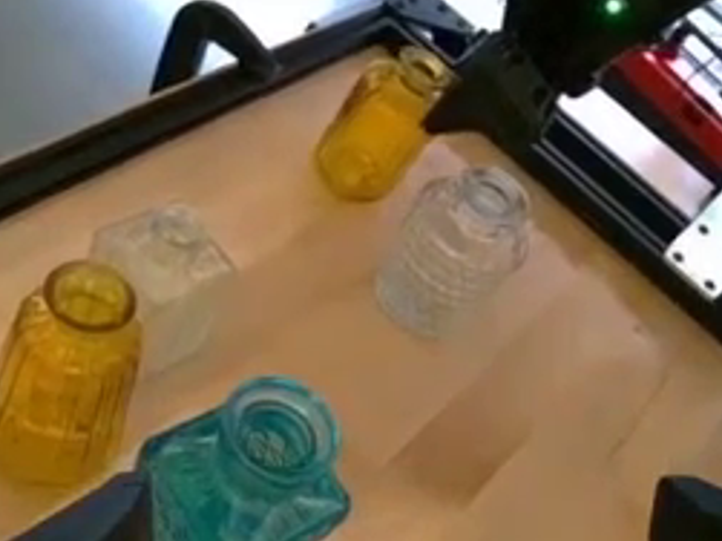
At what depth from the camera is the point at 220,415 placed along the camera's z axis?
34.4 centimetres

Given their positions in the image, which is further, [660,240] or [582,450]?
[660,240]

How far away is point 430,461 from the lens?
52.7 cm

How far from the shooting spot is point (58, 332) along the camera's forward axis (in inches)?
14.41

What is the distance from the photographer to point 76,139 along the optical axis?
0.551m

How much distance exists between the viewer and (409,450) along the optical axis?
0.526m

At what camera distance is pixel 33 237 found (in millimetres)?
510

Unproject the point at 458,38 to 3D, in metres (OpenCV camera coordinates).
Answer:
(0.081, -0.195, 0.813)

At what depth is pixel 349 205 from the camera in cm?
63.8

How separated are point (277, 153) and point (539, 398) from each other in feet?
0.783

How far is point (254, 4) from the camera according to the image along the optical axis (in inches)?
96.08

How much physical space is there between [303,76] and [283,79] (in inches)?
0.85

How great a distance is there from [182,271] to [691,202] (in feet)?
1.678

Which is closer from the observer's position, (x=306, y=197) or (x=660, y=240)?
(x=306, y=197)

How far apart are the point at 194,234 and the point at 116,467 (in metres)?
0.120

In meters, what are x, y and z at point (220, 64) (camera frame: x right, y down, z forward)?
(-0.110, -0.157, 0.727)

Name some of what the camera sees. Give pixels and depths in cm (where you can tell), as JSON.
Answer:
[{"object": "squarish teal-blue vase", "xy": [245, 490], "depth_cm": 34.8}, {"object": "squarish clear vase", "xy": [156, 280]}, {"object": "ribbed clear vase", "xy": [453, 254]}, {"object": "ribbed amber vase", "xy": [64, 369], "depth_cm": 37.1}]

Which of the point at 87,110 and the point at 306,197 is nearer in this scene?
the point at 306,197
